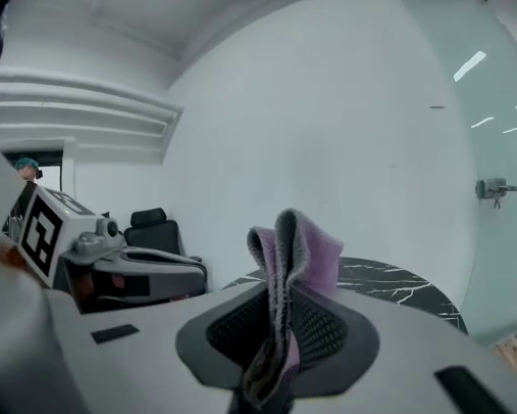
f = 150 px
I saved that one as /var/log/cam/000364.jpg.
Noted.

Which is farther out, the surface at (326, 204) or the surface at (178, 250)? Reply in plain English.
Of the surface at (326, 204) and the surface at (178, 250), the more distant from the viewpoint is the surface at (178, 250).
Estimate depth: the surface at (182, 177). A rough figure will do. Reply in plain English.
In camera coordinates, the surface at (182, 177) has a depth of 142 centimeters.
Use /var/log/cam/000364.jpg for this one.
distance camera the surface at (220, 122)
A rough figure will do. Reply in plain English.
The surface at (220, 122) sits 109 centimeters from the camera.
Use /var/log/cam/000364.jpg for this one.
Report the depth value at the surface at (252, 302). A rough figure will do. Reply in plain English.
The surface at (252, 302) lies at roughly 8 centimeters from the camera.
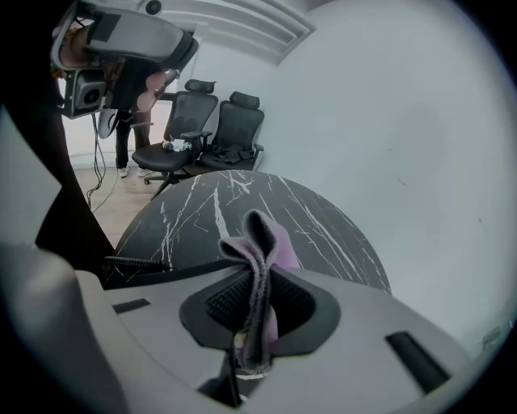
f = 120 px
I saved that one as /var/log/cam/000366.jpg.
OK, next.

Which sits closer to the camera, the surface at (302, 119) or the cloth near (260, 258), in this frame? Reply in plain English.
Comparing the surface at (302, 119) and the cloth near (260, 258), the smaller distance from the camera belongs to the cloth near (260, 258).
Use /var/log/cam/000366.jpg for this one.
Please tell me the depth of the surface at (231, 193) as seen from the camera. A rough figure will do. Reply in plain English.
In camera coordinates, the surface at (231, 193) has a depth of 36 centimeters.
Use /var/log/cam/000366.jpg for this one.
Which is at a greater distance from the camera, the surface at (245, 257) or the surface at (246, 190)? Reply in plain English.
In terms of distance to the camera, between the surface at (245, 257) and the surface at (246, 190) the larger belongs to the surface at (246, 190).
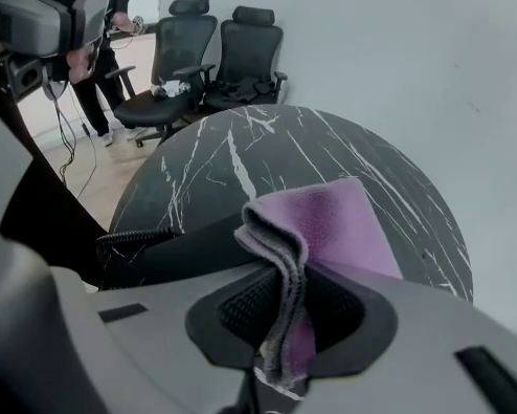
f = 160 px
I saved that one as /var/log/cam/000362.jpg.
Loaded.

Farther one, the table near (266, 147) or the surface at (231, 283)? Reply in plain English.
Of the table near (266, 147) and the surface at (231, 283), the camera is farther from the table near (266, 147).
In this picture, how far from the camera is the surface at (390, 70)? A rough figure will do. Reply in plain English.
Seen from the camera, the surface at (390, 70) lies at a depth of 33 centimeters.
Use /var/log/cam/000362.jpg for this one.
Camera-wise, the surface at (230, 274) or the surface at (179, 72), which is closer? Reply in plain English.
Of the surface at (230, 274) and the surface at (179, 72), the one in front from the camera's view is the surface at (230, 274).
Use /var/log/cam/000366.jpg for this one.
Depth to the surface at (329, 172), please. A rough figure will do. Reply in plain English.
In camera coordinates, the surface at (329, 172) has a depth of 64 centimeters.
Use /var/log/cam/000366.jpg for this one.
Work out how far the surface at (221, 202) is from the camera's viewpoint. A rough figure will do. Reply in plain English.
The surface at (221, 202) has a depth from the camera of 32 centimeters.
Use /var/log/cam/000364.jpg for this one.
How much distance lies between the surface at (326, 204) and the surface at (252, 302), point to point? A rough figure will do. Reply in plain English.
The actual distance between the surface at (326, 204) and the surface at (252, 302) is close to 75 centimeters.
